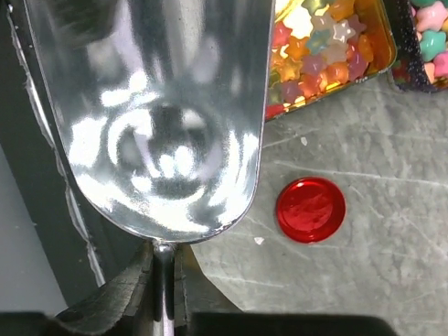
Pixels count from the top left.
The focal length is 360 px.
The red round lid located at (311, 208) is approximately 64 millimeters in width.
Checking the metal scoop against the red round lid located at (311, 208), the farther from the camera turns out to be the red round lid.
